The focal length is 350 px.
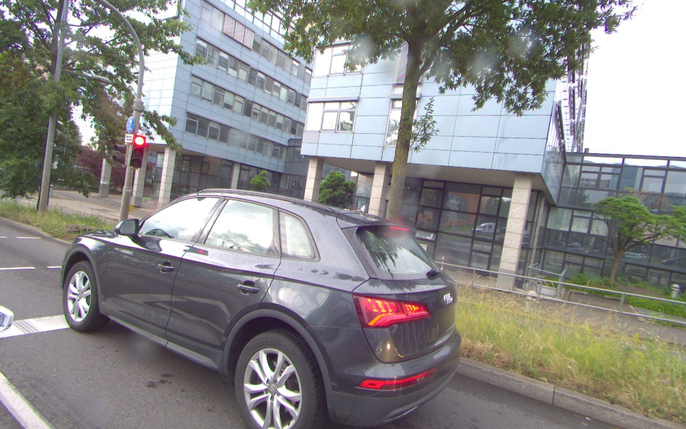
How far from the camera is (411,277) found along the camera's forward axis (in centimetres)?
317

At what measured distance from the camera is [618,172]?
2611cm

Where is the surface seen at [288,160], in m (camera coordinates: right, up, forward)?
(-7.22, 7.94, 45.64)

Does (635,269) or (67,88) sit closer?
(67,88)

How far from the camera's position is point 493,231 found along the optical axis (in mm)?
22221

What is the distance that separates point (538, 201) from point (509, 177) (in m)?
4.29

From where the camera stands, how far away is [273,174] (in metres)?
43.7

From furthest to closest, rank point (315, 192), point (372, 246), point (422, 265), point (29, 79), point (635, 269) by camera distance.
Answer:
1. point (635, 269)
2. point (315, 192)
3. point (29, 79)
4. point (422, 265)
5. point (372, 246)

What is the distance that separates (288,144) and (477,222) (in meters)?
28.3

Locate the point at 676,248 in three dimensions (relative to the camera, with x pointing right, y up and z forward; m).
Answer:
(22.69, -1.58, 24.12)

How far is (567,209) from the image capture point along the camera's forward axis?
27.8m

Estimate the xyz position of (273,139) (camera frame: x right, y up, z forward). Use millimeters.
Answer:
(-8534, 9769, 42183)

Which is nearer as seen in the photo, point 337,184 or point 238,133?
point 337,184

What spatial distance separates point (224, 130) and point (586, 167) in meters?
35.7

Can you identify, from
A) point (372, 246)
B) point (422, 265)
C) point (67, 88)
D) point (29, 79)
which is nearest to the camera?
point (372, 246)

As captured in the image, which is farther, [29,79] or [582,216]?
[582,216]

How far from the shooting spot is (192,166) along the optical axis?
40.2 meters

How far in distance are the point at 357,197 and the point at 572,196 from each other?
1682 cm

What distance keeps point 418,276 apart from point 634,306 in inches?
716

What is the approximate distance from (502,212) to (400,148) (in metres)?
22.0

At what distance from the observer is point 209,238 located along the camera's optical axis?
9.69ft

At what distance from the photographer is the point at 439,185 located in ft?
84.1

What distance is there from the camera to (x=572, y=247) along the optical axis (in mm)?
27436
